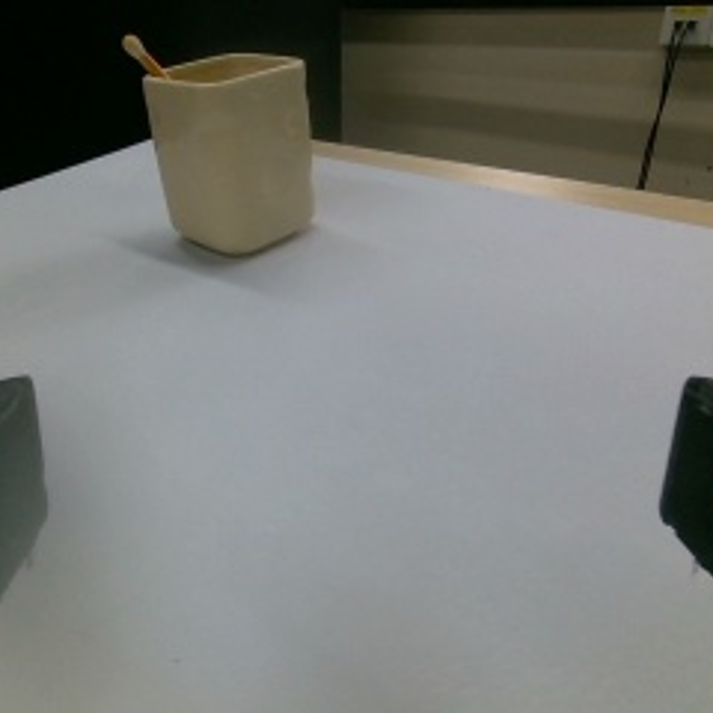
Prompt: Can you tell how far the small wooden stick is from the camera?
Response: 0.393 m

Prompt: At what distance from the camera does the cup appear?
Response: 0.372 m

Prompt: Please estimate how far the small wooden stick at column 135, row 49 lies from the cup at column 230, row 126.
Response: 0.085 m

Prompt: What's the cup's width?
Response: 0.097 m

